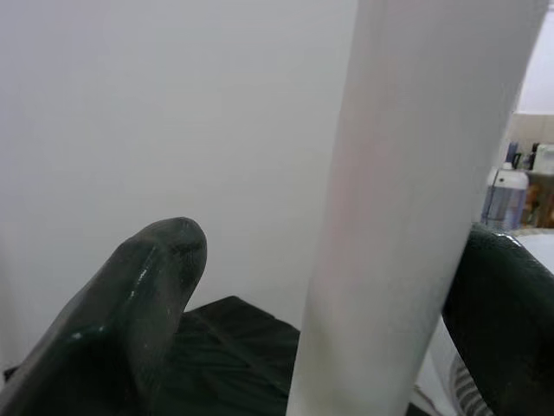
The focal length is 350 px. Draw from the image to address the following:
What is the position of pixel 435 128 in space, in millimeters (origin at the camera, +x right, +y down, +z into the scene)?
(28, -14, 63)

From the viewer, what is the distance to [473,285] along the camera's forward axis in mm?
75

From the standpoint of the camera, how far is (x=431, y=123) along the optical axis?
0.06 meters

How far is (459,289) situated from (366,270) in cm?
2.4

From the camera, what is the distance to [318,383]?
8.0 centimetres

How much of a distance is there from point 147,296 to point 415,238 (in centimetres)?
5.2

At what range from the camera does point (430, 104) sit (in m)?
0.06

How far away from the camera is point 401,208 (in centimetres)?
6.8

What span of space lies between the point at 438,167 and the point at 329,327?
0.138 ft

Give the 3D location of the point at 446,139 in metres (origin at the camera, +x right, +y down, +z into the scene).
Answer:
(0.030, -0.012, 0.063)

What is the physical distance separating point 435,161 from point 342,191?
1.9 cm

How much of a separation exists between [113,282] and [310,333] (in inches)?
1.84

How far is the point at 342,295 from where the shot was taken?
0.254ft

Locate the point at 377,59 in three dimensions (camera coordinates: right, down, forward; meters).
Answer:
(0.018, -0.027, 0.064)

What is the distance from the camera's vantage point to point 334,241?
3.04 inches

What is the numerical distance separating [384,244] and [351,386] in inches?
1.30

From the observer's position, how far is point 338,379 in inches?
3.07

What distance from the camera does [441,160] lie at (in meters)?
0.06
